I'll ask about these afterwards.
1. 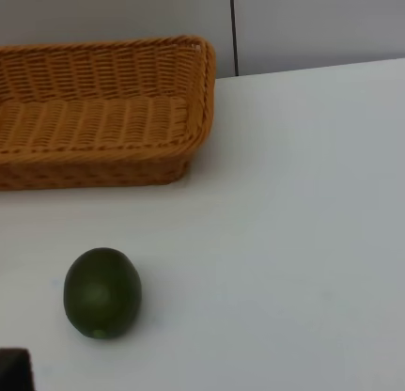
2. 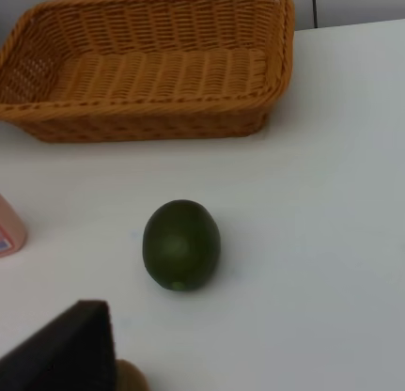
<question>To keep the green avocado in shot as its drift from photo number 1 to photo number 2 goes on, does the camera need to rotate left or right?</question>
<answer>Right</answer>
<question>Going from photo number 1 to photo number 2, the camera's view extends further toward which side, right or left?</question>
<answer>Left</answer>
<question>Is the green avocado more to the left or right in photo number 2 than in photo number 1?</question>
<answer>Right</answer>
